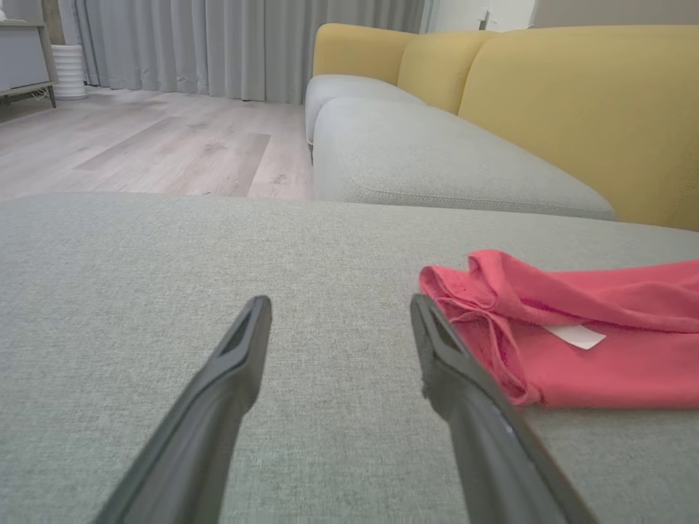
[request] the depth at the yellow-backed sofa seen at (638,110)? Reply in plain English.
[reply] The yellow-backed sofa seen at (638,110) lies at roughly 28.8in from the camera.
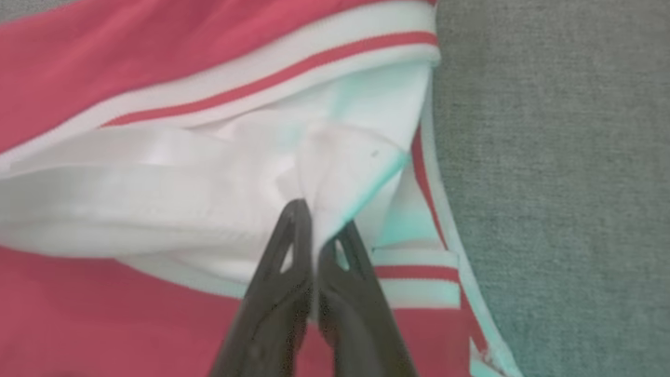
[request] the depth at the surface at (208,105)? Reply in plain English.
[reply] The surface at (208,105) lies at roughly 5.1in from the camera.
